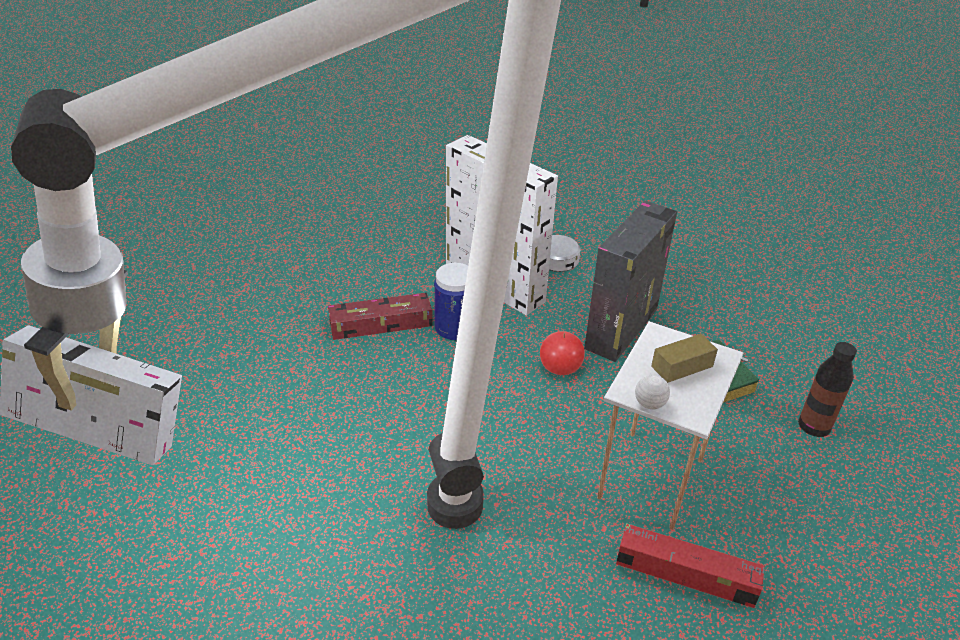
<question>I wonder if the jar at pixel (449, 298) is further away from the camera than the can at pixel (563, 253). Yes or no?</question>
<answer>no</answer>
<question>At what distance from the camera does the box at pixel (684, 357) appear in centimeters?</question>
<answer>106.2</answer>
<question>Please estimate how far the can at pixel (563, 253) lies from pixel (717, 481). Report lengths in centimeters.</question>
<answer>56.4</answer>
<question>Pixel (780, 450) is it farther from camera than pixel (445, 483)? Yes or no?</question>
<answer>yes</answer>
